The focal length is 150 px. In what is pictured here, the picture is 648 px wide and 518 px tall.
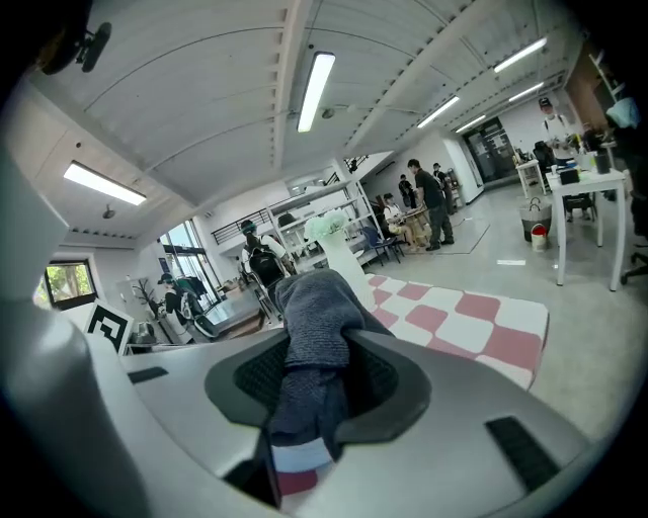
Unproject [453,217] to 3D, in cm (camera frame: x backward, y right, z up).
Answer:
(-315.3, 337.8, 96.0)

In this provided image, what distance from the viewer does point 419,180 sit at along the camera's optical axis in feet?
6.58

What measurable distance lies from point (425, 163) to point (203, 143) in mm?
5268

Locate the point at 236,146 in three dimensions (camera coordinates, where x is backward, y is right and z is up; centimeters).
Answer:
(-188.9, -129.4, 166.4)

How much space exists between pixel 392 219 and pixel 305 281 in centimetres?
316.9

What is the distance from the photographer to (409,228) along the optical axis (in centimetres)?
269.3

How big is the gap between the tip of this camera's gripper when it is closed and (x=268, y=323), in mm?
2776

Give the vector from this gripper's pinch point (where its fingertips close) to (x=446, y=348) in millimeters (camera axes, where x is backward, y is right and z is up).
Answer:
(-77, 209, -99)

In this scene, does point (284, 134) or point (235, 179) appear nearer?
point (284, 134)

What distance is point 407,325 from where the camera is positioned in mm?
282

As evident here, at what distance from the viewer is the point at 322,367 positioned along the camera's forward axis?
74mm

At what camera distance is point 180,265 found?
12.418 ft

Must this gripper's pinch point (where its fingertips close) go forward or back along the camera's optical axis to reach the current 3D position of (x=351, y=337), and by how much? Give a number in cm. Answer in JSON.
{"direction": "back", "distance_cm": 2.1}

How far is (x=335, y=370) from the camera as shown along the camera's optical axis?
7.6cm

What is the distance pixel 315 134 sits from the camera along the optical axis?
243.5cm

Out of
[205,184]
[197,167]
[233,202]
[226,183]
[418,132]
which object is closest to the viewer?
[197,167]

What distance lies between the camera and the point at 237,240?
17.625 feet

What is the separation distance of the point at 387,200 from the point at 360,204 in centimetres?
66.0

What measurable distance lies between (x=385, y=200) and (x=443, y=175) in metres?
2.09

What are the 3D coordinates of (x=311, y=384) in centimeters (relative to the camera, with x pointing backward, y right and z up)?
(-7.0, -0.5, -7.3)

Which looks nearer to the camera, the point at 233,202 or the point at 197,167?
the point at 197,167

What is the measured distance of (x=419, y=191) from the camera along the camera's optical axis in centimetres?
206.8

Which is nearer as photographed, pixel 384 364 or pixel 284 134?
pixel 384 364

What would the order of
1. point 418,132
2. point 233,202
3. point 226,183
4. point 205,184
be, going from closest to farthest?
point 205,184
point 226,183
point 418,132
point 233,202

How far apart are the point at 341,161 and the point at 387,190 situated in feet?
6.57

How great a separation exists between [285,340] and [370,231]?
3.03 meters

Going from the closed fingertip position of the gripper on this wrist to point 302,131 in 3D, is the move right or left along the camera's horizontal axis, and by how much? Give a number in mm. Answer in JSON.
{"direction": "left", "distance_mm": 259}
